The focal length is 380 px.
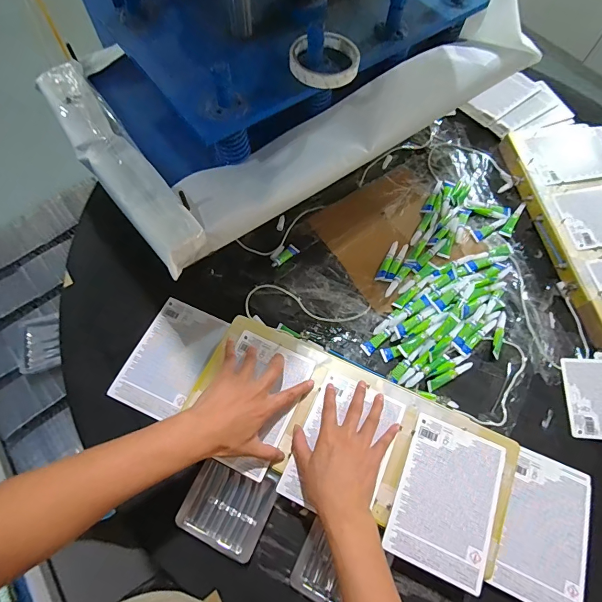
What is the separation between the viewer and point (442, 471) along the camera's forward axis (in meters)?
0.478

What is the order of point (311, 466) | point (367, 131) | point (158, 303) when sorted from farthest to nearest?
point (158, 303) → point (367, 131) → point (311, 466)

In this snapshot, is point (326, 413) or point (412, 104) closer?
point (326, 413)

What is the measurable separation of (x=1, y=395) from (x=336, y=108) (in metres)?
0.725

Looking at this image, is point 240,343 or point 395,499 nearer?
point 395,499

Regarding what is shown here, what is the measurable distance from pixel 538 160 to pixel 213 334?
657 millimetres

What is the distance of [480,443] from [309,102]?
51.1 centimetres

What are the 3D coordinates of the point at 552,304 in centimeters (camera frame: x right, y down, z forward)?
(41.5, 0.5, 62.1)

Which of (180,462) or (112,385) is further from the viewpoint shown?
(112,385)

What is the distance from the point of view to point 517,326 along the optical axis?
59.8 cm

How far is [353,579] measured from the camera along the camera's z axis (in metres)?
0.351

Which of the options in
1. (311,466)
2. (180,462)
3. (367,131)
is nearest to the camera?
(180,462)

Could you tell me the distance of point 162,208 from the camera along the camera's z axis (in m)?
0.476

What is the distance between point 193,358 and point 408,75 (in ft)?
1.693

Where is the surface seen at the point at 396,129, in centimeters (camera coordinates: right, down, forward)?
(14.1, -25.3, 55.5)

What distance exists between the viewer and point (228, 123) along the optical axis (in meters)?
0.445

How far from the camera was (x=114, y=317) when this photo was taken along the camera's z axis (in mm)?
579

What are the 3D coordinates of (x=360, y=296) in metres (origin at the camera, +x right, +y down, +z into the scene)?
(0.097, -0.007, 0.612)

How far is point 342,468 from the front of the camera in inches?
16.59

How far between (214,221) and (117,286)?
0.765 ft

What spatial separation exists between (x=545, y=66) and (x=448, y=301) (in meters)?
2.299

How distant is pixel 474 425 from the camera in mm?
503

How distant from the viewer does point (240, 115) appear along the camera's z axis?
44.6 centimetres
